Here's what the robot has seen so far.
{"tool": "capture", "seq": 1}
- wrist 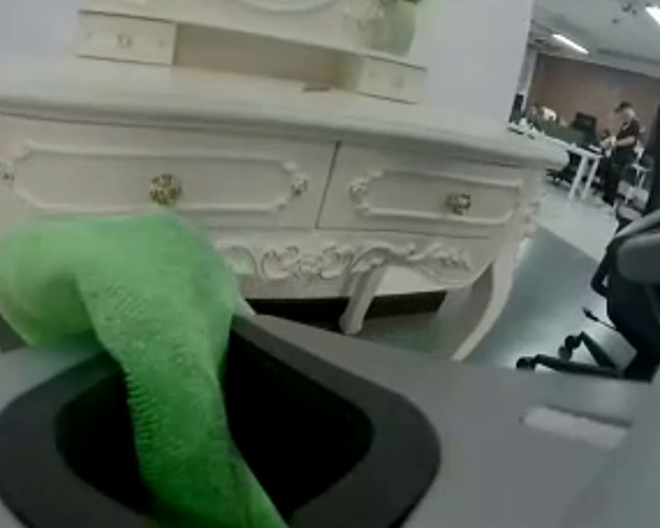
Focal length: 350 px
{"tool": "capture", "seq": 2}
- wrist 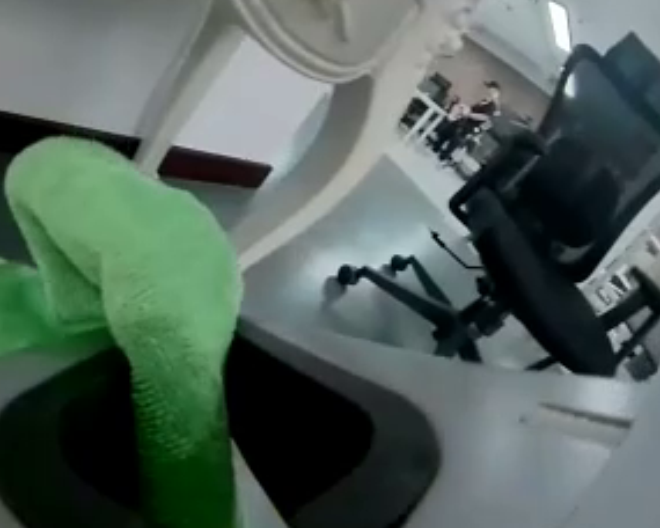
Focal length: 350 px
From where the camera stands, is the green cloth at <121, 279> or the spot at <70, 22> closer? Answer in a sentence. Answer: The green cloth at <121, 279> is in front.
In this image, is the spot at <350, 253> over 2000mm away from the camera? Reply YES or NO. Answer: NO
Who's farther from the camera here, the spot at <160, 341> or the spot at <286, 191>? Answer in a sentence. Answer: I'd go with the spot at <286, 191>.
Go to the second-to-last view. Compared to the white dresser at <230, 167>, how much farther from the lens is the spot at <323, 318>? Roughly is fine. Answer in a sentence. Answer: My estimate is 907mm.
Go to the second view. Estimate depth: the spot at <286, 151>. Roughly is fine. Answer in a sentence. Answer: The camera is 1073mm from the spot at <286, 151>.
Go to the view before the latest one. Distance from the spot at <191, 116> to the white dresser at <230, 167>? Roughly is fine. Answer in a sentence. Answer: It comes to 78mm.
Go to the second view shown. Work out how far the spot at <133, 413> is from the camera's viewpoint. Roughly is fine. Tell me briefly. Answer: Approximately 86mm.
